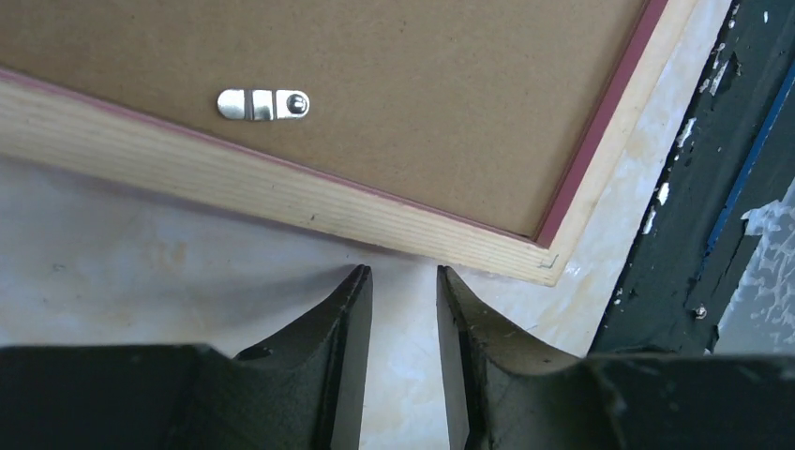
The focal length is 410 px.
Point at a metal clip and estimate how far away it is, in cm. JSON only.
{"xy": [244, 103], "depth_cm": 10.8}
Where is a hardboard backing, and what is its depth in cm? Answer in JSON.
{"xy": [454, 86], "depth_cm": 13.3}
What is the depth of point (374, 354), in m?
0.169
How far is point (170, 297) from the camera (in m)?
0.127
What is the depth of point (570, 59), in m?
0.148
